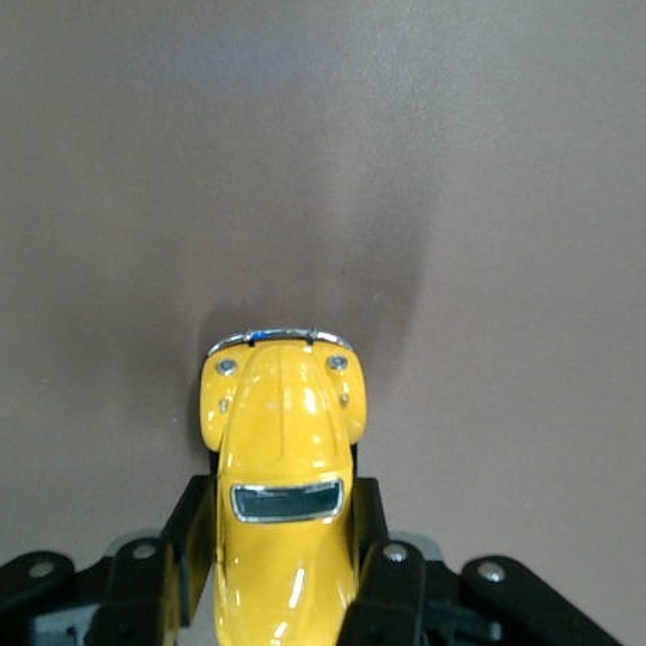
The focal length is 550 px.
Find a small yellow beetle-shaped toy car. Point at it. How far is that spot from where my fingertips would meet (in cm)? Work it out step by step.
Where the fingertips would meet: at (287, 508), depth ~ 16.4 cm
Small yellow beetle-shaped toy car: at (282, 498), depth ~ 13.4 cm
Forward = object depth - fingertip depth = 13.4 - 16.4 = -3.0 cm
Right of the fingertips ~ 0.1 cm
Down from the fingertips ~ -1.3 cm
Total distance = sqrt(forward**2 + right**2 + down**2) = sqrt((-3.0)**2 + 0.1**2 + (-1.3)**2) = 3.3 cm
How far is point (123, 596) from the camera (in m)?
0.10
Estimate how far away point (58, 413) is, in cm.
15.3
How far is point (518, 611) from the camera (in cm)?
9.7
